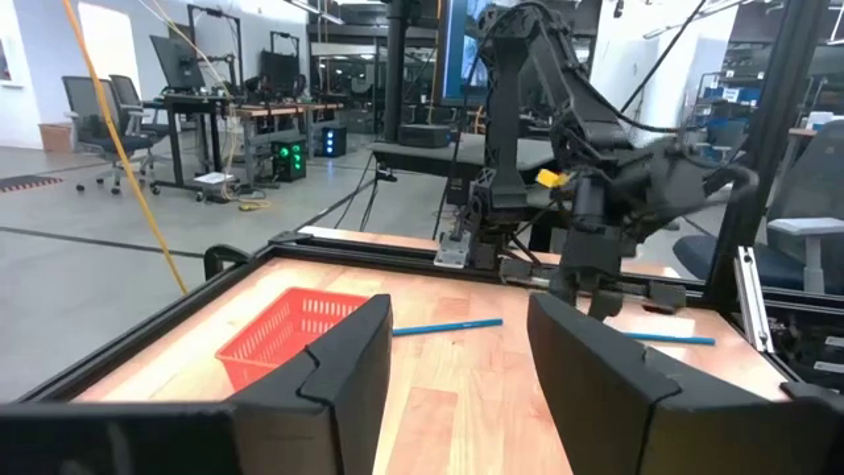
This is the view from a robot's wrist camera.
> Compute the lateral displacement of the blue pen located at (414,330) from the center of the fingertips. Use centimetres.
I'd say 2.5 centimetres left.
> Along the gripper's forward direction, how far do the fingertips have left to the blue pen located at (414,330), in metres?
0.370 metres along the approach axis.
